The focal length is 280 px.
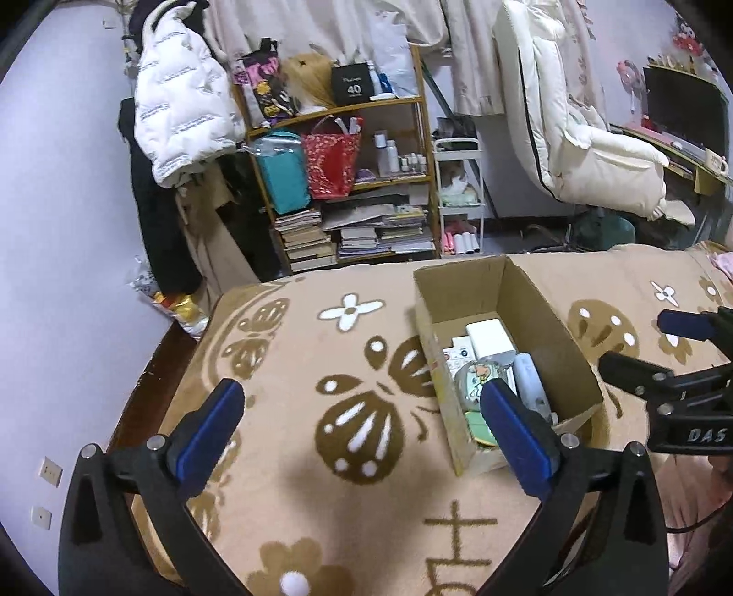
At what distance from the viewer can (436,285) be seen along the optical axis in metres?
0.38

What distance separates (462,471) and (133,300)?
1269 mm

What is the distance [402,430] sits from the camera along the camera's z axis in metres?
0.32

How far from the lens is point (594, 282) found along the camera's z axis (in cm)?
43.9

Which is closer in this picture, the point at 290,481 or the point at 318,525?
the point at 318,525

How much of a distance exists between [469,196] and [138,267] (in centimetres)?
141.7

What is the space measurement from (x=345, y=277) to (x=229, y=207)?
811mm

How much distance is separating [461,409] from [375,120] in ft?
4.07

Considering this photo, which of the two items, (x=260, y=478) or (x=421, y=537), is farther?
(x=260, y=478)

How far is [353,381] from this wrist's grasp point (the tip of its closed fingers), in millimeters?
265

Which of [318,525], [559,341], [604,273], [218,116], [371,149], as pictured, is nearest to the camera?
[318,525]

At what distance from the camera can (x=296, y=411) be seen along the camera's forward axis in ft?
1.18

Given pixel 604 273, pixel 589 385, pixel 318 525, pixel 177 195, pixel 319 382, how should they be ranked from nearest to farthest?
1. pixel 589 385
2. pixel 318 525
3. pixel 319 382
4. pixel 604 273
5. pixel 177 195

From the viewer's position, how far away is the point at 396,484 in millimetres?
266

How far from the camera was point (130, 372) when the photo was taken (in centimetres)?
86.0

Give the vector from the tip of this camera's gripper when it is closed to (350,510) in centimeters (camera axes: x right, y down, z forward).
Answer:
(-1.4, 19.6, 11.6)

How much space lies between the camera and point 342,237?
120.7 centimetres

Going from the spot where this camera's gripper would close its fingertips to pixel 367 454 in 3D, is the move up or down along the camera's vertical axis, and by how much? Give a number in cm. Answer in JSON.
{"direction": "down", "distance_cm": 14.9}

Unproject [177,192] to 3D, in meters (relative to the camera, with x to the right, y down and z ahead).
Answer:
(-0.686, -0.396, 0.832)

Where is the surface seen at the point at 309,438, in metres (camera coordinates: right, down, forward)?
(-0.068, 0.176, 0.325)

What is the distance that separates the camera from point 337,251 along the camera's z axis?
1249 millimetres

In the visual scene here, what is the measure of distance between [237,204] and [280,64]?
0.63m

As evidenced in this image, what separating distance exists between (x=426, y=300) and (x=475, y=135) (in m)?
0.87

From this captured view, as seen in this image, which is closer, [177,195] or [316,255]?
[177,195]

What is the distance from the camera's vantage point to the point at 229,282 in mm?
1145

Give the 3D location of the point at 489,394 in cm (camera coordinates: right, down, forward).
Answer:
(4.9, 3.7, 9.8)

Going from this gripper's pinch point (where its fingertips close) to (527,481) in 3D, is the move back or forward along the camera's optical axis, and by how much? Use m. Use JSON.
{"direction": "back", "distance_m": 0.068}
